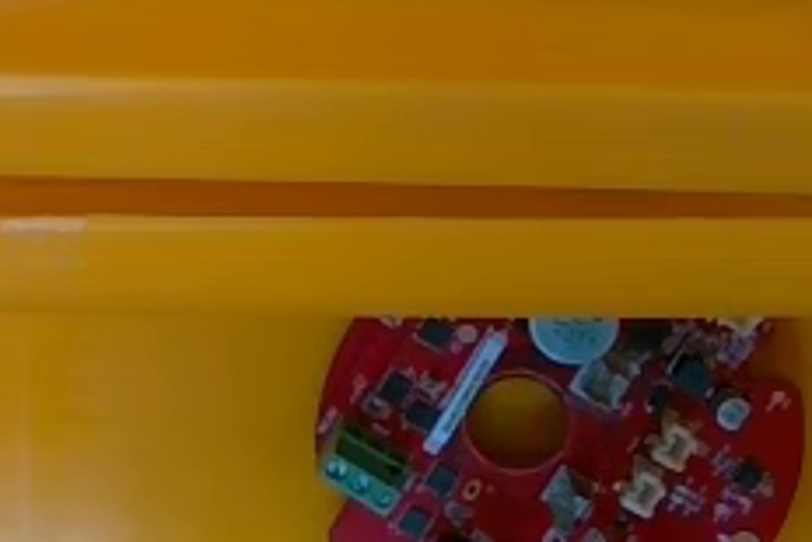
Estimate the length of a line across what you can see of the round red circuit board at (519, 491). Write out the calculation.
Real span ~ 8.6 cm
Edge pixels: (341, 491), (792, 491)
Apparent span = 792 - 341 = 451 px
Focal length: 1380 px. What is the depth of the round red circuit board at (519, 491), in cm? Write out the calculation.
Distance = focal length * real span / apparent span = 1380 * 8.6 / 451 = 26.3 cm
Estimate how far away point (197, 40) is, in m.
0.21
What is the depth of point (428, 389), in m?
0.26
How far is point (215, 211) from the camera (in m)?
0.19
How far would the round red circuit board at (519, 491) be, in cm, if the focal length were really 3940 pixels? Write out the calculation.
Distance = focal length * real span / apparent span = 3940 * 8.6 / 451 = 75.1 cm
